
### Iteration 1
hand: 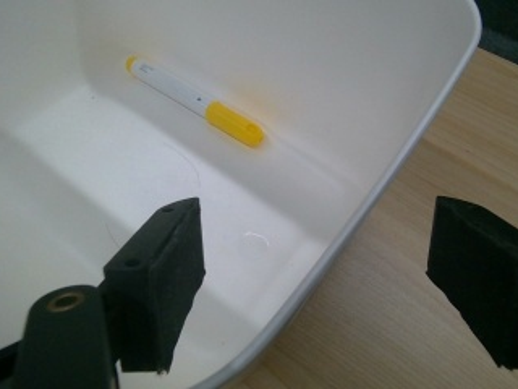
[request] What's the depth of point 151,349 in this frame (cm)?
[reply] 7.2
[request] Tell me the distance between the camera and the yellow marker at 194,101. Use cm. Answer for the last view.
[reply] 27.8

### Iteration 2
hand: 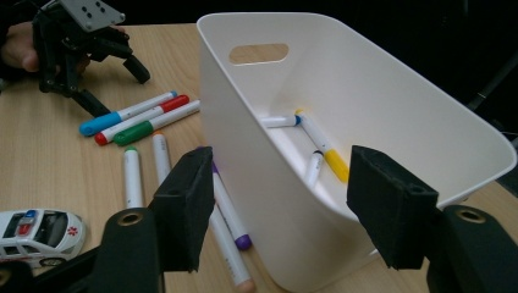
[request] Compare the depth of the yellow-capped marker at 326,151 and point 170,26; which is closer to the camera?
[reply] yellow-capped marker at 326,151
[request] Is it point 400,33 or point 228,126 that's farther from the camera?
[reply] point 400,33

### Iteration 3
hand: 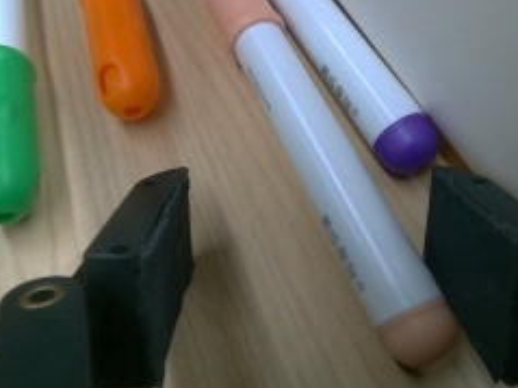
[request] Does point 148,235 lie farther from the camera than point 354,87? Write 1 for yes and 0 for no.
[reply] 0
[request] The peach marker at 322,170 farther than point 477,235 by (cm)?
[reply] 3.3
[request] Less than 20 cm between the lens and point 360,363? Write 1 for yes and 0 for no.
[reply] 1

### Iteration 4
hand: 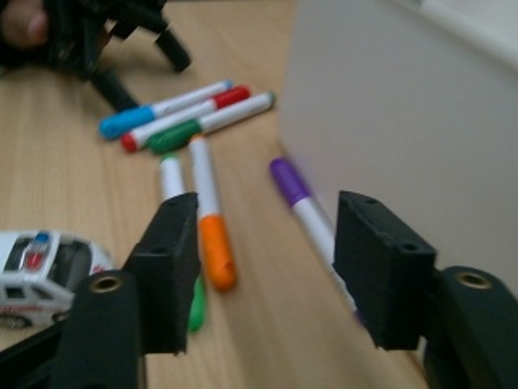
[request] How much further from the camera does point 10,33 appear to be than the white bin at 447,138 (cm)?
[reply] 16.1
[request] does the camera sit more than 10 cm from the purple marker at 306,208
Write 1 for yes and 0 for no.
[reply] 1
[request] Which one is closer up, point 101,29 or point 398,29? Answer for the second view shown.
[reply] point 101,29

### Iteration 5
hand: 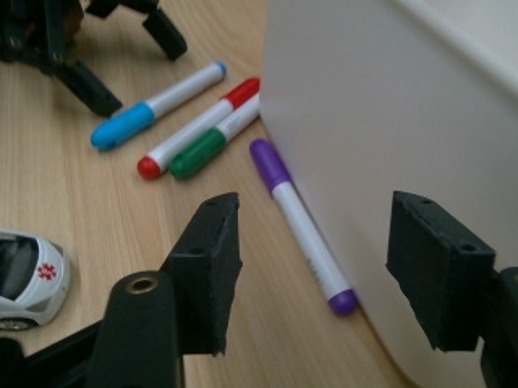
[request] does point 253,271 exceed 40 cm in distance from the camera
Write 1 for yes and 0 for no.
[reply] 0
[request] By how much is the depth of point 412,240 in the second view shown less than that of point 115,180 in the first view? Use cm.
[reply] 18.4

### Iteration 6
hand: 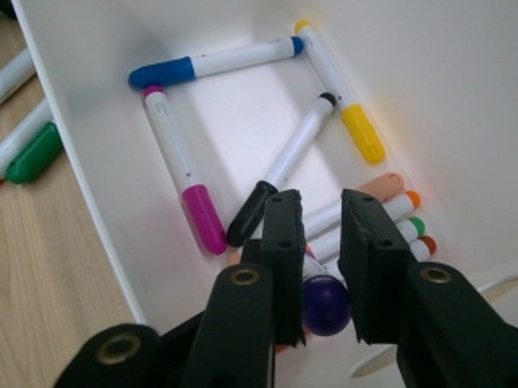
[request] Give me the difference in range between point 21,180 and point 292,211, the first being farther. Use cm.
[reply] 15.3
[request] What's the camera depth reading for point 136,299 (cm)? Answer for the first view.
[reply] 7.0
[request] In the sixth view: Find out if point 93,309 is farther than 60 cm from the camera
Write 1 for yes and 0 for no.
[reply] 0
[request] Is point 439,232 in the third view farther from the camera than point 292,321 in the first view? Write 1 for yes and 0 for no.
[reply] 0
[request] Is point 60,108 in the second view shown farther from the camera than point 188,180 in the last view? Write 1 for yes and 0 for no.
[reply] 1
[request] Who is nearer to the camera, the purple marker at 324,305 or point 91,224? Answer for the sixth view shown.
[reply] purple marker at 324,305
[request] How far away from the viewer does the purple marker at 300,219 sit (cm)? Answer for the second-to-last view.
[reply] 21.6
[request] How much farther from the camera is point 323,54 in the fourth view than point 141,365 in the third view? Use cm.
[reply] 13.2
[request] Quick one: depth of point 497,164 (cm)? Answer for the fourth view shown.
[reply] 12.0
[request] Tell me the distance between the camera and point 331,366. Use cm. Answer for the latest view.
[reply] 21.6
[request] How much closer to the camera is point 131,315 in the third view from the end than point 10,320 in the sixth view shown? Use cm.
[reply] 17.0
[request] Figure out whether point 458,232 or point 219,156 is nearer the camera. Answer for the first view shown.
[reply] point 458,232
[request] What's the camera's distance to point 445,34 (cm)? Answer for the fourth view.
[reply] 12.5
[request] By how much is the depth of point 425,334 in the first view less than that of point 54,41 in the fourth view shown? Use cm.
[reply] 6.2
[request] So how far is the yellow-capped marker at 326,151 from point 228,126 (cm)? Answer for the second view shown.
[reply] 17.5
